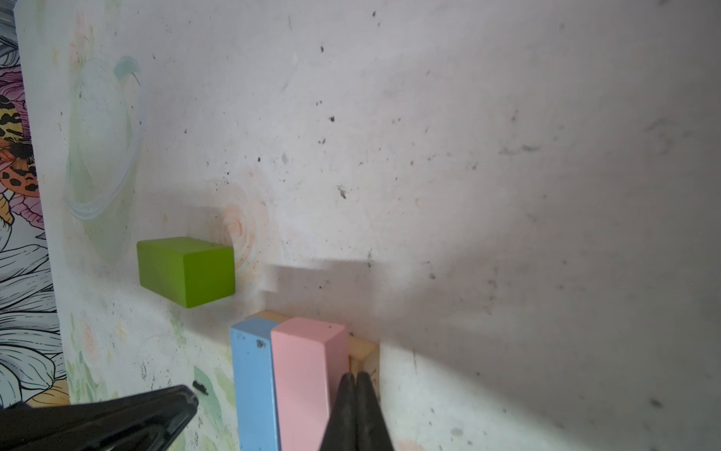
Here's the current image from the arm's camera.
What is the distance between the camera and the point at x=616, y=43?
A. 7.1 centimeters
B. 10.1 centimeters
A

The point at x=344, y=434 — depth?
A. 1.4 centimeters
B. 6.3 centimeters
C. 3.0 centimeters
B

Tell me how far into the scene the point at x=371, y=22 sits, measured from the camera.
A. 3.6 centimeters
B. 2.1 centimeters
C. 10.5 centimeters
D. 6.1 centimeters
C

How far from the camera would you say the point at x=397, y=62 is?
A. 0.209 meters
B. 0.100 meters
B

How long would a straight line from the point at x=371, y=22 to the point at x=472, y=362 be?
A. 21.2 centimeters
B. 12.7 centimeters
B

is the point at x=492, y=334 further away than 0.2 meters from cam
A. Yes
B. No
B

